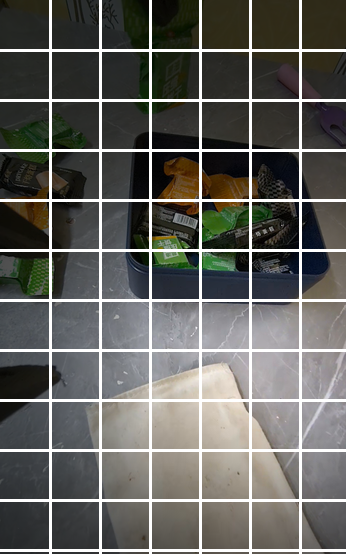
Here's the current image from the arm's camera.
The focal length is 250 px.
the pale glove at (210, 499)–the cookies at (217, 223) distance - 10.5 in.
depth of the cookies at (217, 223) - 11.6 in.
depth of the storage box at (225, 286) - 9.6 in.
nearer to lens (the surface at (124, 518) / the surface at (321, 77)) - The surface at (124, 518).
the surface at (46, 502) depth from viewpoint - 6.7 in.
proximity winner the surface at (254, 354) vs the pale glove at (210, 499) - The pale glove at (210, 499).
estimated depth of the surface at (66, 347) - 9.1 in.
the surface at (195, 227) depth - 11.7 in.
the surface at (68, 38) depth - 20.0 in.
